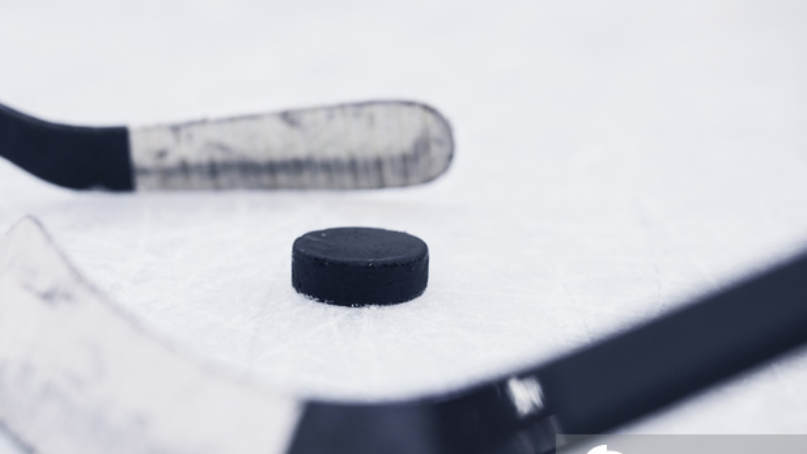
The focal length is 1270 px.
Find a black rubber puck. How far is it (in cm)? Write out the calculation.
Position in the image: (360, 266)
Opposite edges: (292, 264), (428, 267)
Span in pixels = √((428 - 292)² + (267 - 264)²) = 136 px
Physical span ≈ 7.8 cm
Distance = focal length · physical span / span in pixels = 1270 · 7.8 / 136 = 72.8 cm
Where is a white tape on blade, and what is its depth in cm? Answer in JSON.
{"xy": [118, 398], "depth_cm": 51.4}
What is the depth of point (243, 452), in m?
0.488
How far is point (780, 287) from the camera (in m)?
0.485
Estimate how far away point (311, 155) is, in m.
0.953
